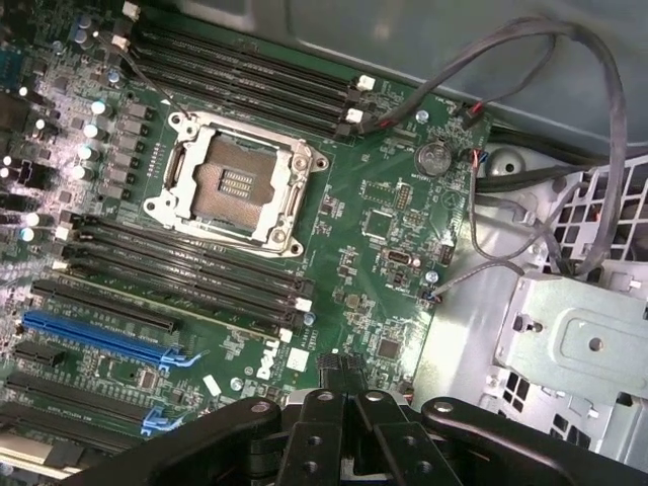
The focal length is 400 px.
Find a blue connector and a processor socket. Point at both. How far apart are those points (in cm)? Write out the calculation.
Blue connector: at (88, 334), depth ≈ 24.2 cm
Processor socket: at (235, 176), depth ≈ 24.9 cm
Offset in the image plane ≈ 13.2 cm
Depth offset = 24.9 - 24.2 = 0.7 cm
Distance = sqrt(offset in the image plane^2 + depth offset^2) = sqrt(13.2^2 + 0.7^2) = 13.2 cm
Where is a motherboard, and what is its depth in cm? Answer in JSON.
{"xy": [206, 232], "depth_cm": 25.0}
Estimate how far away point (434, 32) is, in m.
0.193
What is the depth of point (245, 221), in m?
0.249
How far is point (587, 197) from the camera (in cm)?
23.9
